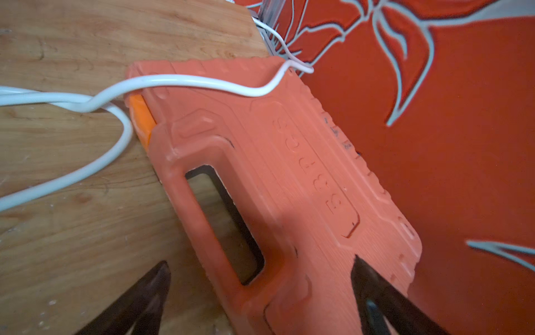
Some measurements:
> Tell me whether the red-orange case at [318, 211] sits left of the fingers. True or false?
false
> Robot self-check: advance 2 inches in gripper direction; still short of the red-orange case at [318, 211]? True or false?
true
